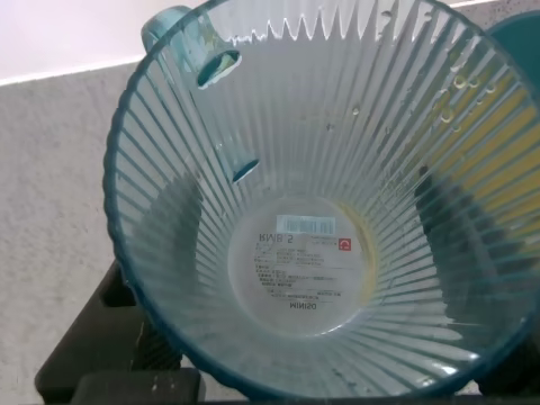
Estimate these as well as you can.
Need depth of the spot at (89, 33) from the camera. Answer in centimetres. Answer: It's roughly 40.2 cm from the lens.
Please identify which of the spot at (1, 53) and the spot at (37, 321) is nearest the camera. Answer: The spot at (37, 321), by the look of it.
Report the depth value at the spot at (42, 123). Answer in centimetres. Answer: Roughly 43.7 cm from the viewpoint.
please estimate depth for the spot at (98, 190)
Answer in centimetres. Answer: I'd estimate 39.2 cm.
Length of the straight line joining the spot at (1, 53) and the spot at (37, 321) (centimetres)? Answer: I'd say 30.7 cm.
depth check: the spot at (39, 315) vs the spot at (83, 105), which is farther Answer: The spot at (83, 105), I'd say.
